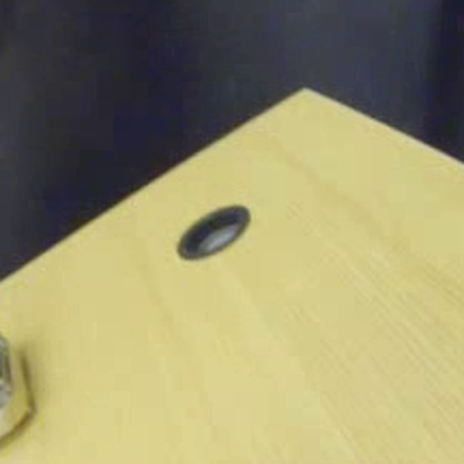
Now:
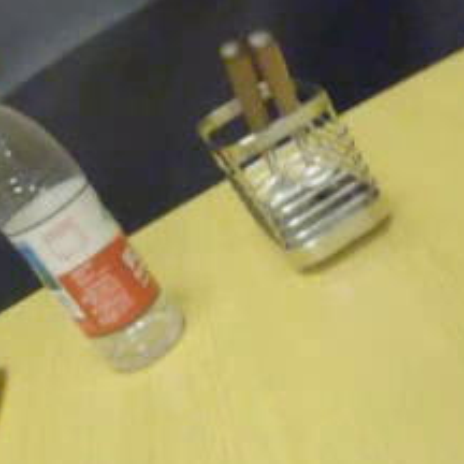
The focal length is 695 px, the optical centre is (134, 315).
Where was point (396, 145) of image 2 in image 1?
[84, 300]
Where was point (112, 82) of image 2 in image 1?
out of view
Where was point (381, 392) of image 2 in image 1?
out of view
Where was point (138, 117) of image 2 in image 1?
out of view
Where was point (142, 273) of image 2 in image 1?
out of view
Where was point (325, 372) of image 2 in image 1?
out of view
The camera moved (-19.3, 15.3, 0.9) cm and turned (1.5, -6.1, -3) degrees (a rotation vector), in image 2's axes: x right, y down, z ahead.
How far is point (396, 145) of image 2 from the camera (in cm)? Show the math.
In image 1: (84, 300)
Lens distortion: too large to triangulate
Depth by eye ≈ 52.0 cm
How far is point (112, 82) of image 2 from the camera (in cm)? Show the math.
In image 1: out of view, so can't triangulate
Depth by eye ≈ 74.6 cm
